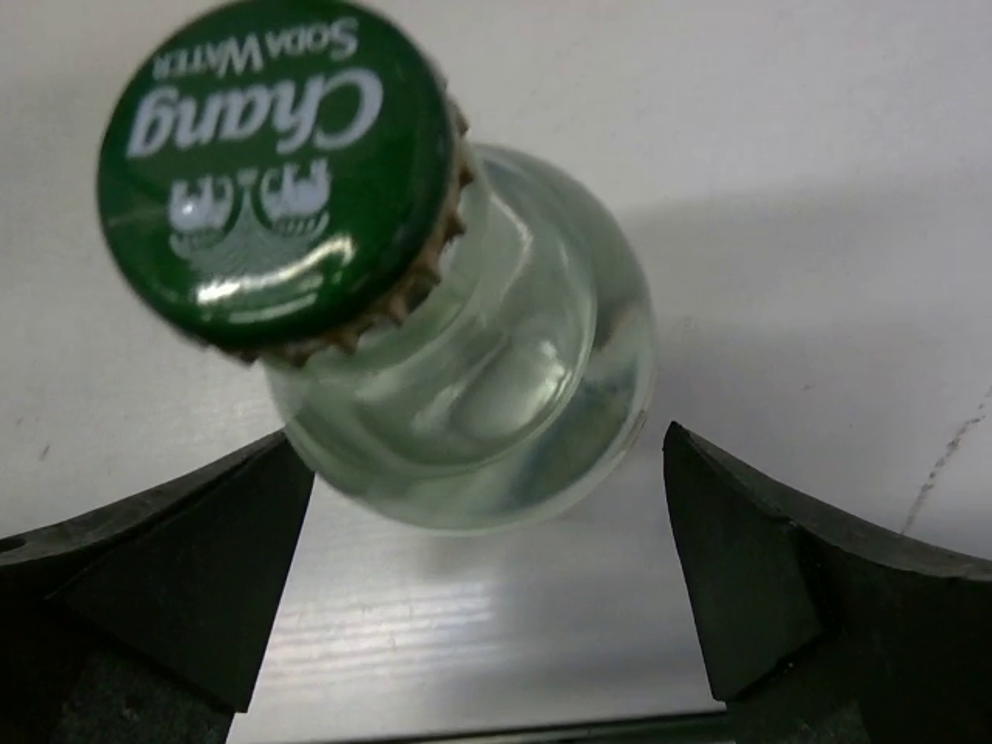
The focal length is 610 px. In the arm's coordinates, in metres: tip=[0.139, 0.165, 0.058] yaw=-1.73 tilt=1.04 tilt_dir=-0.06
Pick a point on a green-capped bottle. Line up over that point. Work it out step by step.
Green-capped bottle: at (343, 223)
Spot straight below the gripper: (487, 444)
Gap right in the picture ≈ 0.013 m, after correcting for the viewing angle (in raw pixels, the point is left of the landing spot)
Gap up in the picture ≈ 0.011 m
Picture right, in the arm's axes = (cos(yaw), sin(yaw)) = (cos(-1.73), sin(-1.73)) = (-0.159, -0.987)
Picture up, in the arm's axes = (-sin(yaw), cos(yaw)) = (0.987, -0.159)
Move = gap right × picture right + gap up × picture up = 0.013 × (-0.159, -0.987) + 0.011 × (0.987, -0.159) = (0.009, -0.015) m
New position = tip + move = (0.139, 0.165) + (0.009, -0.015) = (0.148, 0.150) m
Distance to move = √(0.009² + (-0.015)²) = 0.017 m
Lined up already (within 0.02 m)? 0.017 < 0.02, so yes
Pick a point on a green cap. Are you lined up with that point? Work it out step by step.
Green cap: at (281, 151)
Spot straight below the gripper: (487, 444)
Gap right in the picture ≈ 0.009 m, after correcting for the viewing angle (in raw pixels, the point is left of the landing spot)
Gap up in the picture ≈ 0.017 m
Picture right, in the arm's axes = (cos(yaw), sin(yaw)) = (cos(-1.73), sin(-1.73)) = (-0.159, -0.987)
Picture up, in the arm's axes = (-sin(yaw), cos(yaw)) = (0.987, -0.159)
Move = gap right × picture right + gap up × picture up = 0.009 × (-0.159, -0.987) + 0.017 × (0.987, -0.159) = (0.015, -0.012) m
New position = tip + move = (0.139, 0.165) + (0.015, -0.012) = (0.154, 0.153) m
Distance to move = √(0.015² + (-0.012)²) = 0.019 m
Lined up (within 0.02 m)? 0.019 < 0.02, so yes
